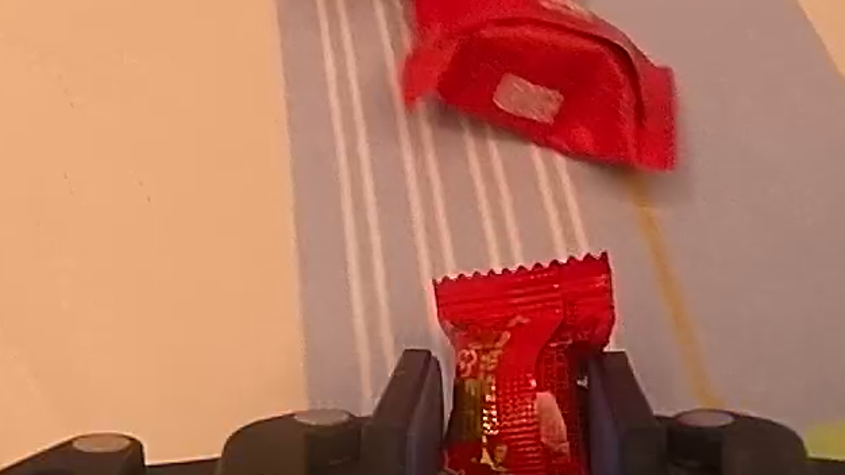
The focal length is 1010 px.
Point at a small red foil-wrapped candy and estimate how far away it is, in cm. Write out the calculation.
Position in the image: (504, 51)
Opposite edges: (416, 25), (674, 107)
Size in the image = sqrt((674 - 416)^2 + (107 - 25)^2) = 271 px
Real size ≈ 6.2 cm
Depth = focal length * real size / size in the image = 1010 * 6.2 / 271 = 23.1 cm
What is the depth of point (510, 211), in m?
0.22
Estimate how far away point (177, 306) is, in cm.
18.6
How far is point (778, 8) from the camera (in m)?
0.28
